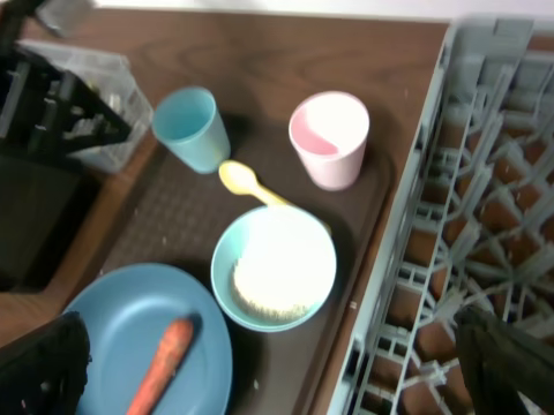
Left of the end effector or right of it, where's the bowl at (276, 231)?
Right.
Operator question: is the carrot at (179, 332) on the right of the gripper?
Nope.
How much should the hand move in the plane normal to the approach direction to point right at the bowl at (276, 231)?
Right by 1.1 centimetres; down by 11.5 centimetres.
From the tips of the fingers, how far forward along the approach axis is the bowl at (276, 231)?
Around 27.3 centimetres.
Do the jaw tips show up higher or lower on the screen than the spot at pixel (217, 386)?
Higher.
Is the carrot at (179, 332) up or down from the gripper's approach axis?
Down.
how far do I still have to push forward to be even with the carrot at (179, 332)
Around 20.9 centimetres.
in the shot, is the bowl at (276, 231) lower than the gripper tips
Nope.
